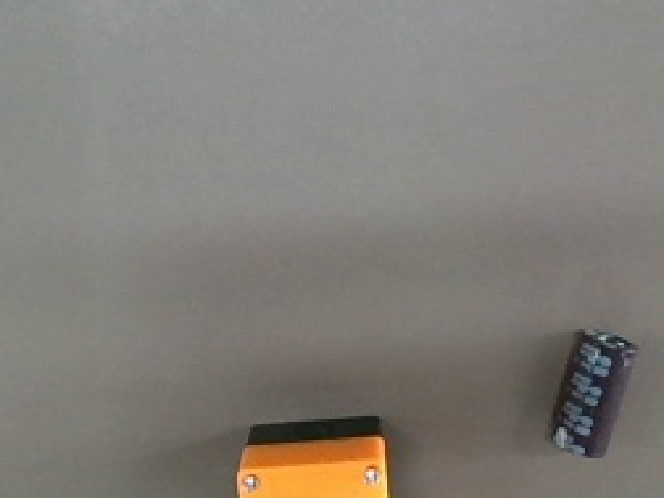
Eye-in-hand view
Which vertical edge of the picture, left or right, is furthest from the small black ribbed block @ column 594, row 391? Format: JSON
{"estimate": "left"}

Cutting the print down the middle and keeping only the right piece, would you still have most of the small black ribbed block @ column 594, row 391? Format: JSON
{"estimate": "yes"}

